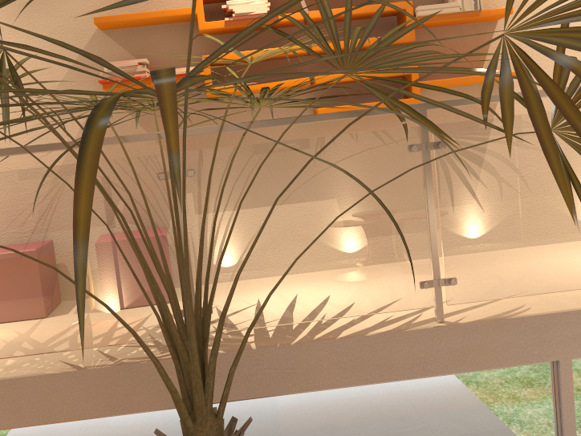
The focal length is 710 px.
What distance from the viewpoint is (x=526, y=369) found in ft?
9.86

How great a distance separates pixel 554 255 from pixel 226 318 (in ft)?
4.46

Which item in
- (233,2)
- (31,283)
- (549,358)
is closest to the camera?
(31,283)

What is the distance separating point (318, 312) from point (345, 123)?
1.68 meters

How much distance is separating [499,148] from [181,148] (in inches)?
77.1

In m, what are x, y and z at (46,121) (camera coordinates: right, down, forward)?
(-0.58, -0.23, 1.66)

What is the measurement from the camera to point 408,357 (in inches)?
115

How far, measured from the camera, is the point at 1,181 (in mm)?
2709

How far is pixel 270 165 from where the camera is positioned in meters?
2.81

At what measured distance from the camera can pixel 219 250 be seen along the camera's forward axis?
2.82 metres

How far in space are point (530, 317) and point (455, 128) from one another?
824mm

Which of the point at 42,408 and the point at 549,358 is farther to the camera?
the point at 549,358

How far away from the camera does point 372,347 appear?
2890mm

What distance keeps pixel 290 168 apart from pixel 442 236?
674mm

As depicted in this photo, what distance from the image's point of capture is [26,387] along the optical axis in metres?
2.77

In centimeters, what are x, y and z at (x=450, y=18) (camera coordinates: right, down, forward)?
(89, -112, 403)

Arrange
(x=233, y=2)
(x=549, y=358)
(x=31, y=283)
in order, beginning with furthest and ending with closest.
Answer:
(x=233, y=2) > (x=549, y=358) > (x=31, y=283)

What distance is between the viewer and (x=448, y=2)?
4.16m

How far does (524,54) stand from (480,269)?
158cm

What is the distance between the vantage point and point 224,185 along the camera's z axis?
245 centimetres

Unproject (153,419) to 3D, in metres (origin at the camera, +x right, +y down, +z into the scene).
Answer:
(-0.56, 0.82, 2.87)

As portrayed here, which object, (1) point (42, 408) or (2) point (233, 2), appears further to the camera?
(2) point (233, 2)
